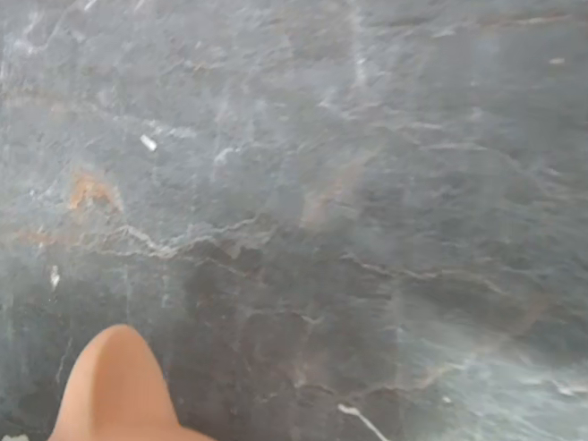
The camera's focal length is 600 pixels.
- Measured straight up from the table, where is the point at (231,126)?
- Its height is 0.0 centimetres.
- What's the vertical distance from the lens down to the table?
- The camera is at 15.2 centimetres.
